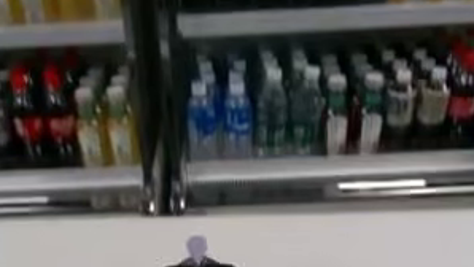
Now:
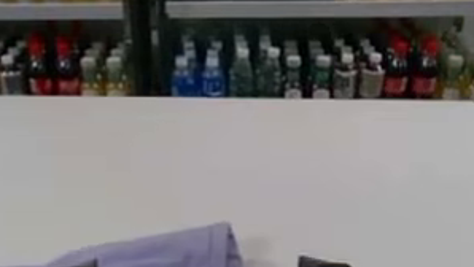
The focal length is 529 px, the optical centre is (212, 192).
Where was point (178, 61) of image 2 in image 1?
[195, 88]
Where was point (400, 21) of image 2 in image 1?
[466, 27]
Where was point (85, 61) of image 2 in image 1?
[80, 93]
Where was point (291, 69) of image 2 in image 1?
[335, 92]
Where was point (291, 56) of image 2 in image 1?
[334, 76]
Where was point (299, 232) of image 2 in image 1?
out of view
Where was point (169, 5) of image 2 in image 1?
[181, 22]
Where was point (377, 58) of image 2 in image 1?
[441, 74]
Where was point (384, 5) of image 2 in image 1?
[450, 9]
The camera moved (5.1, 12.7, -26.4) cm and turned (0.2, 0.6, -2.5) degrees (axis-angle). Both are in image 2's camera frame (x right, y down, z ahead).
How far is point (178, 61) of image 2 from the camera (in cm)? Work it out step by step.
Match in image 1: (195, 88)
Lens distortion: small
Corrected for the turn = (195, 88) rotated by (-0.2, -0.6, 2.5) degrees = (194, 89)
Shift in y = 89 - 61 = 28 px
Pixels from centre = 89 - 192 = -103 px
Depth = (focal length × move down - pixels from centre × move ahead) / shift = (529 × 12.7 - (-103) × (-26.4)) / 28 = (6718.3 - 2719.2) / 28 = 3999.1 / 28 = 142.8 cm
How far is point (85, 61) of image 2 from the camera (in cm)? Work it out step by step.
Match in image 1: (80, 93)
Lens distortion: small
Corrected for the turn = (80, 93) rotated by (-0.2, -0.6, 2.5) degrees = (79, 89)
Shift in y = 89 - 61 = 28 px
Pixels from centre = 89 - 192 = -103 px
Depth = (focal length × move down - pixels from centre × move ahead) / shift = (529 × 12.7 - (-103) × (-26.4)) / 28 = (6718.3 - 2719.2) / 28 = 3999.1 / 28 = 142.8 cm
